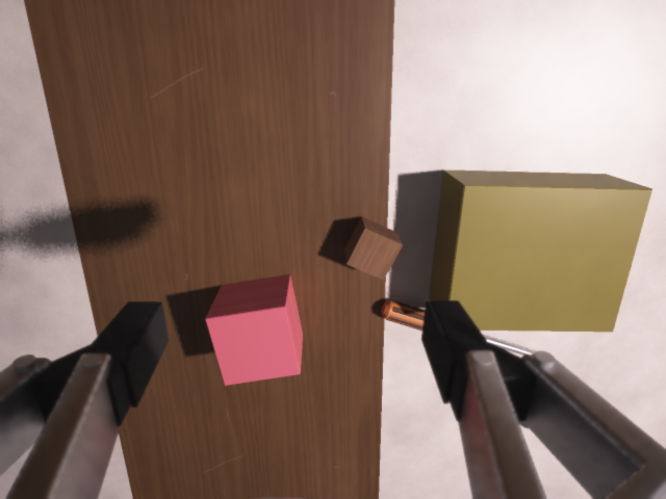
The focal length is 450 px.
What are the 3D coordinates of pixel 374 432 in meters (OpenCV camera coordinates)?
(0.036, 0.159, 0.393)

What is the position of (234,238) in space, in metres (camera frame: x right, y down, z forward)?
(-0.071, -0.008, 0.329)

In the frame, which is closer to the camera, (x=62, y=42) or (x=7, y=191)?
(x=62, y=42)

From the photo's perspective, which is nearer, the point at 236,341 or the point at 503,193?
the point at 503,193

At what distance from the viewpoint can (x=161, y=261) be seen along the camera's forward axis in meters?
0.333

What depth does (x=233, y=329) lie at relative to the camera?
0.295 metres

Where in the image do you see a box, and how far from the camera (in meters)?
[537, 247], 0.285 meters

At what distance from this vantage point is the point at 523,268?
0.290 meters

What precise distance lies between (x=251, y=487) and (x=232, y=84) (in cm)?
34.3

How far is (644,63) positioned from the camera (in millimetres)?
295

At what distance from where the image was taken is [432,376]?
0.375 meters

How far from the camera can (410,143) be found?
309 mm

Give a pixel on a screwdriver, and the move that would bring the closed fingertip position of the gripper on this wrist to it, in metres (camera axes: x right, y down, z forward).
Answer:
(415, 320), offset (0.073, 0.031, 0.201)

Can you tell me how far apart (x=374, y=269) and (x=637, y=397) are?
27.0 centimetres

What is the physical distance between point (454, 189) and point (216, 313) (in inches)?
6.80

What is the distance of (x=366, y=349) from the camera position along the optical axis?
364mm

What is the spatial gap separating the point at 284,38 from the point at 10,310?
0.284 metres

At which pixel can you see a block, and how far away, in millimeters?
[256, 330], 296 millimeters

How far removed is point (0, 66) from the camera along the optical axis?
285 mm
